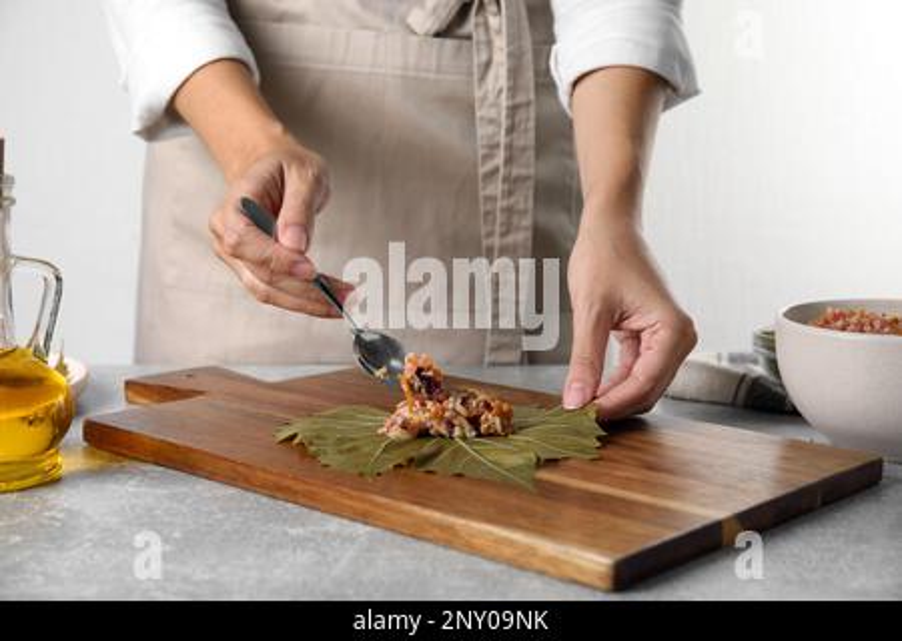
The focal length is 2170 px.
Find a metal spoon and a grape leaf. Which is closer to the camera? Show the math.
Metal spoon: at (365, 339), depth ≈ 129.7 cm
Grape leaf: at (445, 453), depth ≈ 110.2 cm
Compare the depths: 110.2 < 129.7
Closer to the camera: grape leaf
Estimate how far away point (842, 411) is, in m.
1.150
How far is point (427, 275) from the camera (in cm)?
149.4
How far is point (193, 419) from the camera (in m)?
1.171
